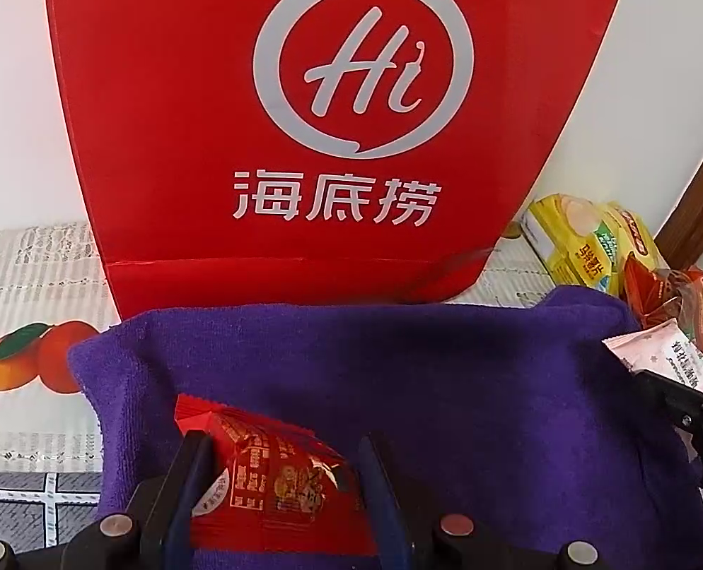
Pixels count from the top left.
**Question:** What is the depth value of the purple towel located at <434, 407>?
**Answer:** I'd estimate 0.227 m.

**Question:** What is the distance between the camera and the spot at pixel <587, 86>?
**Answer:** The camera is 0.322 m from the spot at pixel <587, 86>.

**Question:** What's the distance to the tall red paper bag located at <328, 75> from the camera position?
**Answer:** I'd estimate 0.146 m.

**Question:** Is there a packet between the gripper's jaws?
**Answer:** Yes, a packet is between the jaws.

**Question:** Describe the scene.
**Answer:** A gripper holds a shiny red packet over a purple towel. Behind it stands a big red bag with a white logo and Chinese characters, and more colourful packets lie at the right. A white wall is in the background.

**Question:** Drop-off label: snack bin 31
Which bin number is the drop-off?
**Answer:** Bin 31

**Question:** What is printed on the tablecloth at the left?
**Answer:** Orange fruit with a green leaf

